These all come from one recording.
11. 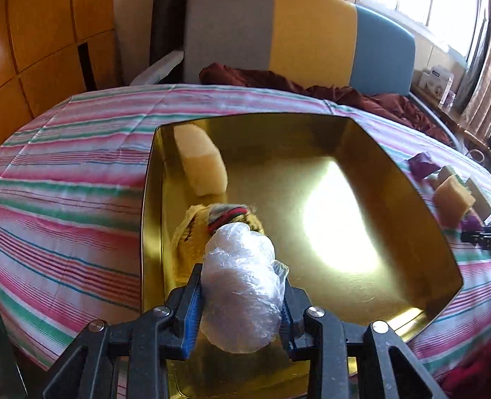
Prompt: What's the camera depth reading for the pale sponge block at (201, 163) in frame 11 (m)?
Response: roughly 0.202 metres

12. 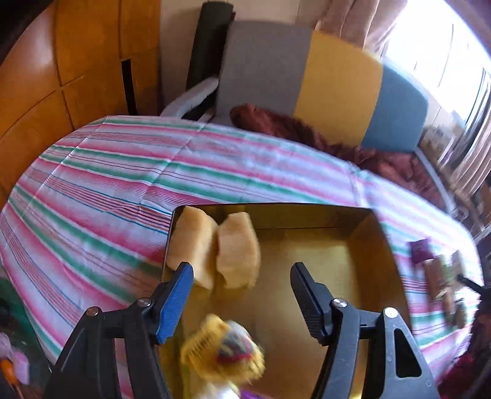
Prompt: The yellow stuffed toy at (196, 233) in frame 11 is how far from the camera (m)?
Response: roughly 0.150 metres

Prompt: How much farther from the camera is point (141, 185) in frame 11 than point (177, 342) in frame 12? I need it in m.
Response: 0.087 metres

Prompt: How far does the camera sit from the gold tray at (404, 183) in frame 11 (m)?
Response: roughly 0.210 metres

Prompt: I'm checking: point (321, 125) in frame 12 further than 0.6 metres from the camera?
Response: yes

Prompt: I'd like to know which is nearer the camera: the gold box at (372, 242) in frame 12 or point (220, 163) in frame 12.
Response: the gold box at (372, 242) in frame 12

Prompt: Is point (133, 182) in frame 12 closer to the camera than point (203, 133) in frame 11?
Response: no

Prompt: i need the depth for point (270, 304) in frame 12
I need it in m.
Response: roughly 0.194 metres

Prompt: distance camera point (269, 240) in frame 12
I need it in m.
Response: roughly 0.241 metres

